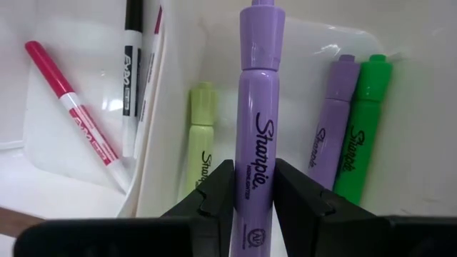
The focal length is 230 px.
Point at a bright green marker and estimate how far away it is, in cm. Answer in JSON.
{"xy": [363, 125], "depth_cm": 13.7}
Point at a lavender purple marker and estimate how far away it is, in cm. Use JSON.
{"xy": [258, 107], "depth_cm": 8.9}
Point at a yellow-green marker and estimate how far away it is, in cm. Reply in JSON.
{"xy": [201, 135], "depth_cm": 15.5}
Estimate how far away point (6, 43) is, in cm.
16.4
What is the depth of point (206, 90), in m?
0.154
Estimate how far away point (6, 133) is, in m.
0.176
